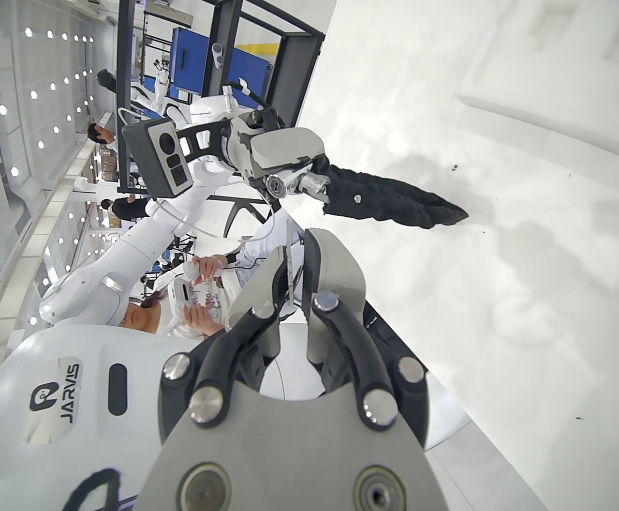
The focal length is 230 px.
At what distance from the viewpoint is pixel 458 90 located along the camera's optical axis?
29.7 cm

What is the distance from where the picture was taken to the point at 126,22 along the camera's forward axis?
609 mm

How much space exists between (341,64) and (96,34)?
655.6cm

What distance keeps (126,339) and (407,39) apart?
0.686 meters

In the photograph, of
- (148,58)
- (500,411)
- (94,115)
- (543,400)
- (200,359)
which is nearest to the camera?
(200,359)

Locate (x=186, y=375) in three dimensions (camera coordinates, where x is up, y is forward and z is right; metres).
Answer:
(-0.038, 0.067, -0.035)

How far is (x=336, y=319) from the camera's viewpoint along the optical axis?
80mm

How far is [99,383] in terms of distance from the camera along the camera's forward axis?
0.865 feet

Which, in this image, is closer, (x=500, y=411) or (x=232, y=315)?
(x=232, y=315)

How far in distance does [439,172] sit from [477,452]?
42.98 inches

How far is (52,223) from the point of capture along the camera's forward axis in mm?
3845

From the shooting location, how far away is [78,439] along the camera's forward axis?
8.47 inches

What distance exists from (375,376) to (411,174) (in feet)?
1.373

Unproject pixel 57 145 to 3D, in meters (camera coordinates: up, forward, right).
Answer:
(2.039, 4.171, -4.904)

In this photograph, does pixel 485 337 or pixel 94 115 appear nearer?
pixel 485 337

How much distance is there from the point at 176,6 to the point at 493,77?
6080 millimetres

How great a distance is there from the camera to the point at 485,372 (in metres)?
0.317

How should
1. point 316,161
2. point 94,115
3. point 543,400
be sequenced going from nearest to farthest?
point 316,161 < point 543,400 < point 94,115

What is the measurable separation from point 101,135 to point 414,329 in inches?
98.89

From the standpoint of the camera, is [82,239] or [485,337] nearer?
[485,337]

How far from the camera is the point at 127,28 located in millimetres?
622

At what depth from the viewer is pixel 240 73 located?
1.675 metres

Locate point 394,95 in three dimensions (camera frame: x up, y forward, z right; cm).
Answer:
(29.1, 42.3, 17.1)
